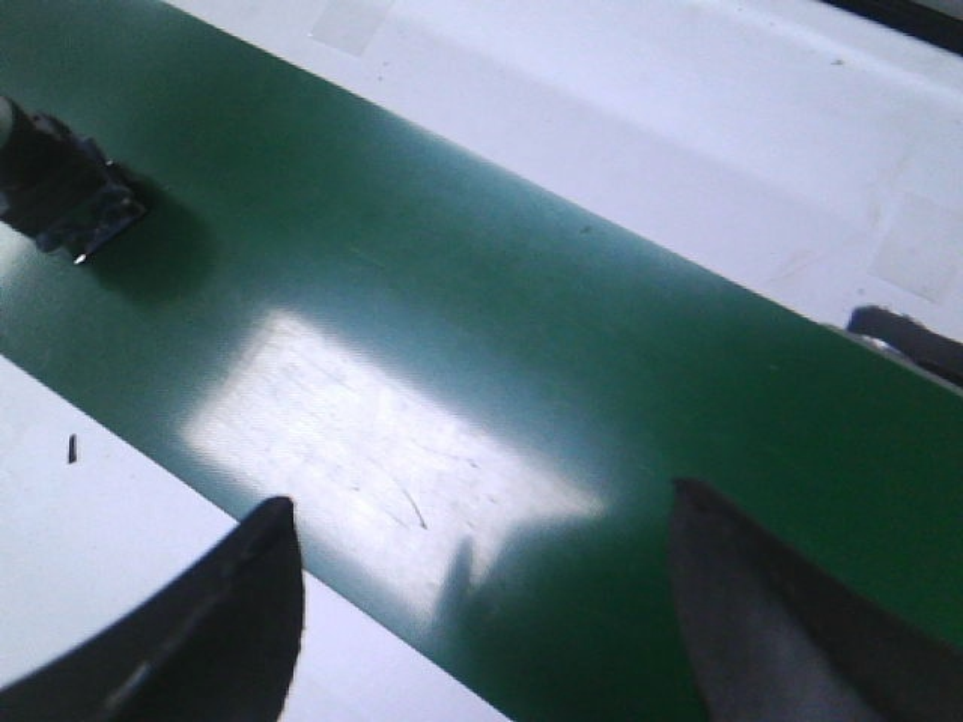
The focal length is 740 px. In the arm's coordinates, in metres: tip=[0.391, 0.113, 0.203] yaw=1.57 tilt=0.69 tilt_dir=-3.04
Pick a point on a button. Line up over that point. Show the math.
Button: pixel (53, 187)
Going straight down, the gripper lands at: (527, 571)
Offset right in the picture ≈ -0.151 m
Offset up in the picture ≈ 0.124 m
Picture right, in the arm's axes = (cos(yaw), sin(yaw)) = (cos(1.57), sin(1.57)) = (0.001, 1.000)
Picture up, in the arm's axes = (-sin(yaw), cos(yaw)) = (-1.000, 0.001)
Move = offset right × picture right + offset up × picture up = -0.151 × (0.001, 1.000) + 0.124 × (-1.000, 0.001) = (-0.124, -0.151) m
Goal = tip + move = (0.391, 0.113) + (-0.124, -0.151) = (0.267, -0.038) m
Length of the move = √((-0.124)² + (-0.151)²) = 0.195 m
Lined up already (within 0.02 m)? 0.195 ≥ 0.02, so no
